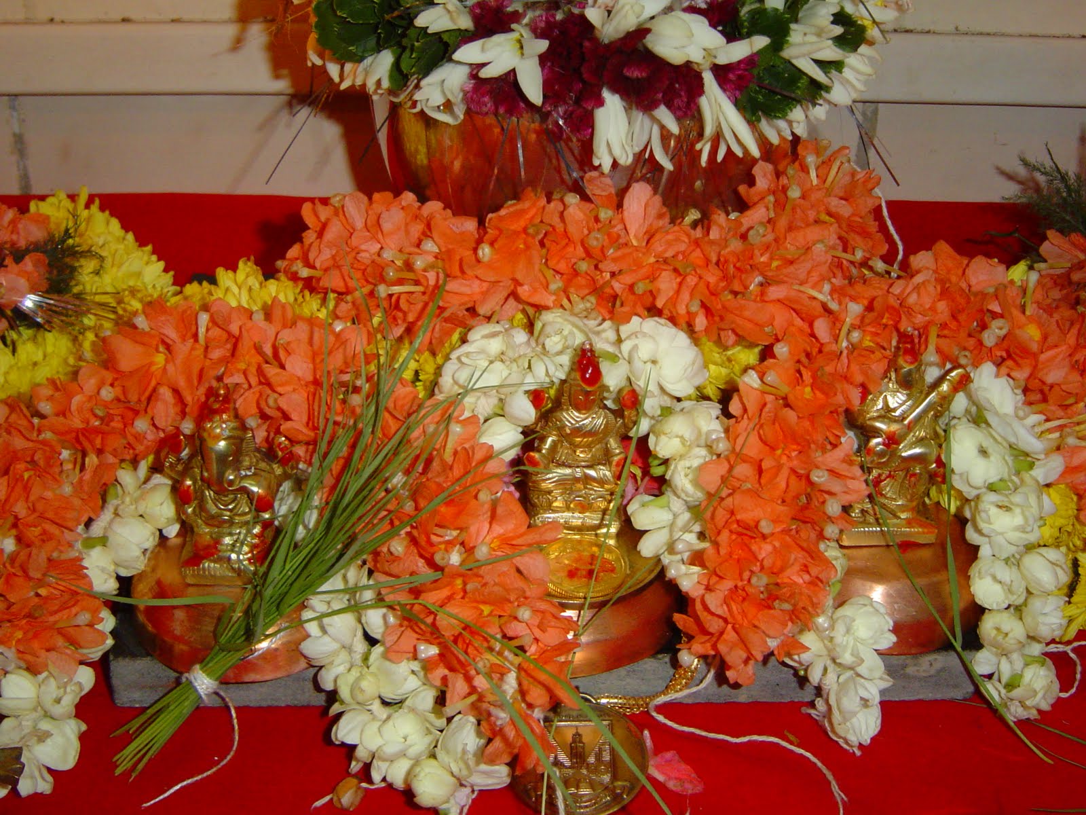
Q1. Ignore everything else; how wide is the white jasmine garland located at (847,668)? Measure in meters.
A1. 0.035

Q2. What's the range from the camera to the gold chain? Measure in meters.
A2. 0.504

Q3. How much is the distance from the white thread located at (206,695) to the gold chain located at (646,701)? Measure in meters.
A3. 0.156

